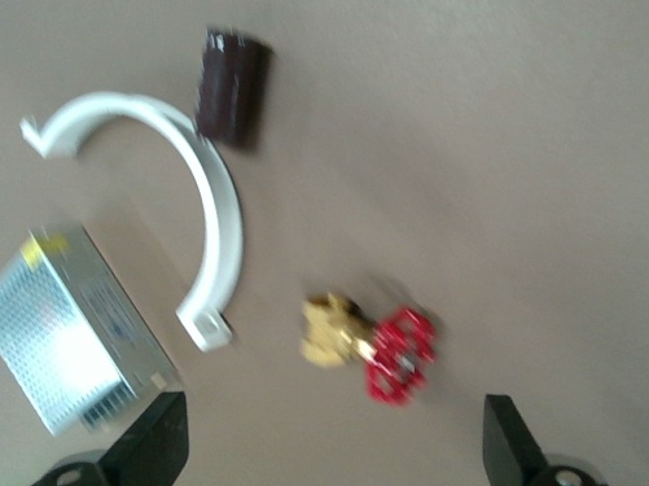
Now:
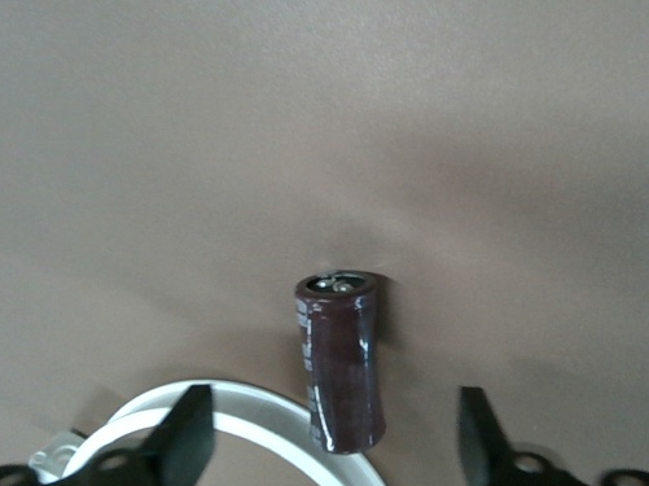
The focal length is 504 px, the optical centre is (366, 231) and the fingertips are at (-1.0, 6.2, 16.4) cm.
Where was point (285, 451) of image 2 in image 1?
[176, 140]
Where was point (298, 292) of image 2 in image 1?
[210, 27]
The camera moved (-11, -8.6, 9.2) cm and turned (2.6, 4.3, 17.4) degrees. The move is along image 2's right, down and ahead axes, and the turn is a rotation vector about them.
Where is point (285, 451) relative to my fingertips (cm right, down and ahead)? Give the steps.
Match in image 1: (176, 140)
Lens distortion: small
With the camera's turn undone = (176, 140) rotated by (-2.6, -4.3, -17.4) degrees = (117, 229)
Parallax in y = 229 - 451 = -222 px
Pixels from centre = 229 - 231 = -2 px
Depth = (focal length · move down - pixels from centre · move ahead) / parallax = (504 · (-8.6) - (-2) · 9.2) / (-222) = (-4334.4 - (-18.4)) / (-222) = -4316 / (-222) = 19.4 cm
Right of the camera ≈ -3.2 cm
Down from the camera ≈ 8.6 cm
Offset = (right, down, depth) - fingertips = (-3.2, 8.6, 19.4) - (-1.0, 6.2, 16.4) = (-2.2, 2.4, 3.0) cm
If I closed now, would that point be between the fingertips? no
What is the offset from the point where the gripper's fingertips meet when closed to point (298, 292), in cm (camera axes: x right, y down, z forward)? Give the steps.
Match in image 1: (210, 27)
Lens distortion: small
With the camera's turn undone = (210, 27) rotated by (-2.6, -4.3, -17.4) degrees = (119, 109)
Parallax in y = 109 - 292 = -183 px
Pixels from centre = 109 - 231 = -122 px
Depth = (focal length · move down - pixels from centre · move ahead) / parallax = (504 · (-8.6) - (-122) · 9.2) / (-183) = (-4334.4 - (-1122.4)) / (-183) = -3212 / (-183) = 17.6 cm
Right of the camera = (x - centre x) · depth / focal length = (298 - 366) · 17.6 / 504 = -2.4 cm
Down from the camera = (y - centre y) · depth / focal length = (292 - 231) · 17.6 / 504 = 2.1 cm
Offset = (right, down, depth) - fingertips = (-2.4, 2.1, 17.6) - (-1.0, 6.2, 16.4) = (-1.4, -4.1, 1.2) cm
If I closed now, would that point be between the fingertips? no
